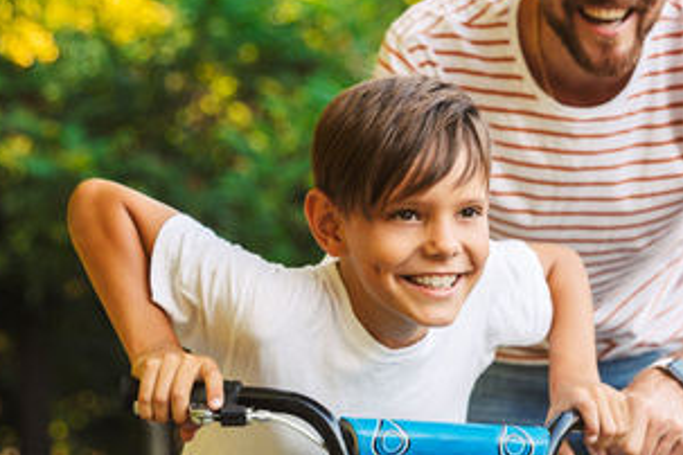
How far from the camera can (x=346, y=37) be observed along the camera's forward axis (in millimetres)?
14205

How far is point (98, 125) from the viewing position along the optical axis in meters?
15.2

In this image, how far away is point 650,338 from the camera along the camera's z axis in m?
3.32

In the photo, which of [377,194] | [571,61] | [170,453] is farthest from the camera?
[170,453]

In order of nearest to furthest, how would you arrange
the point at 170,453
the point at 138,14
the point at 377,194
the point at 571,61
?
the point at 377,194
the point at 571,61
the point at 138,14
the point at 170,453

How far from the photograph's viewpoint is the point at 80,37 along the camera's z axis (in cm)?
1481

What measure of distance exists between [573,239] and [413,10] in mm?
573

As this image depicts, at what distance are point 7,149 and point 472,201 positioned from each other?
552 inches

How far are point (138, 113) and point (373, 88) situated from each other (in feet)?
41.1

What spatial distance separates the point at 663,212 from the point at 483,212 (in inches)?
32.2

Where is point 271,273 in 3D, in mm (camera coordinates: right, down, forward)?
(-106, 70, 2610)

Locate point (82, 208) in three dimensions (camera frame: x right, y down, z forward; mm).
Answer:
(-398, -29, 2662)

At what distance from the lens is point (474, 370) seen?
277 cm

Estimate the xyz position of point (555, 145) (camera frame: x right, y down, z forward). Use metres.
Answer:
(0.40, -0.15, 3.19)

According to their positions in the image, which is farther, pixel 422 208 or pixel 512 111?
pixel 512 111

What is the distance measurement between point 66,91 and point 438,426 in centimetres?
1363

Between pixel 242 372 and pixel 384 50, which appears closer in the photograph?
pixel 242 372

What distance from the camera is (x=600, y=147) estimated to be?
10.4 ft

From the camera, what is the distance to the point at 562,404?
2.64 meters

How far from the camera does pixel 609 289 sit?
132 inches

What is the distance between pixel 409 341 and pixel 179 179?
11929 mm

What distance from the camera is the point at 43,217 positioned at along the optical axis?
16052 millimetres
